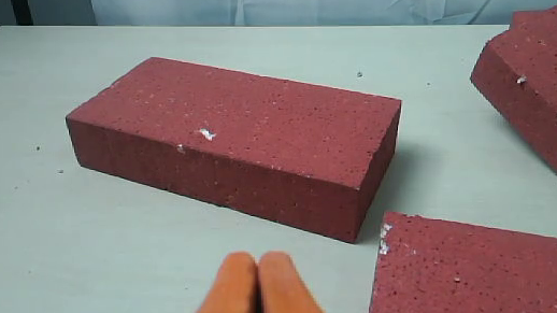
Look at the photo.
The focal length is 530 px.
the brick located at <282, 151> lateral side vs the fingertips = right
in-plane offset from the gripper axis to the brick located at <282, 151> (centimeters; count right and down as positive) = (1.9, 5.5)
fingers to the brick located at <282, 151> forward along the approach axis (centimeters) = 24.3
